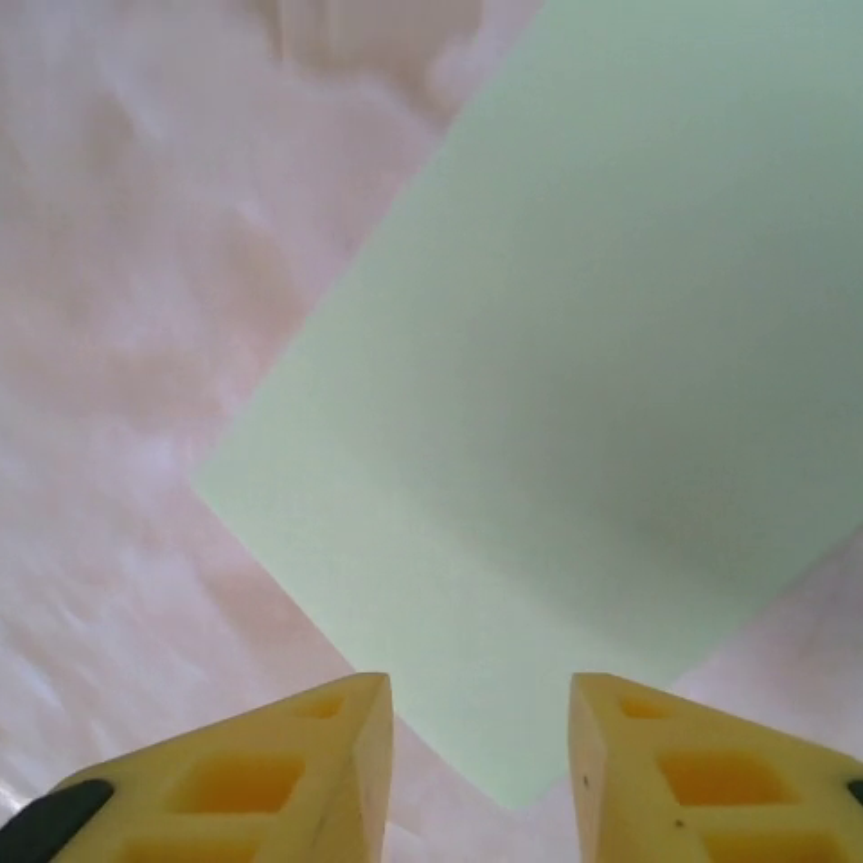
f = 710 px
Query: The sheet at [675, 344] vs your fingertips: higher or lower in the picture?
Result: The sheet at [675, 344] is higher in the picture.
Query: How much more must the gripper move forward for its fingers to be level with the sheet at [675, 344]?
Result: 0.044m from the fingertips.
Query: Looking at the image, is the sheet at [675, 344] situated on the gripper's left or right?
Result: Right, no doubt.
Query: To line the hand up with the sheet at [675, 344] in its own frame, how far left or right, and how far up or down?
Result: It's 0.032m to the right and 0.035m up.
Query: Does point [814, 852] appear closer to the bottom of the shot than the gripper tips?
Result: Yes.
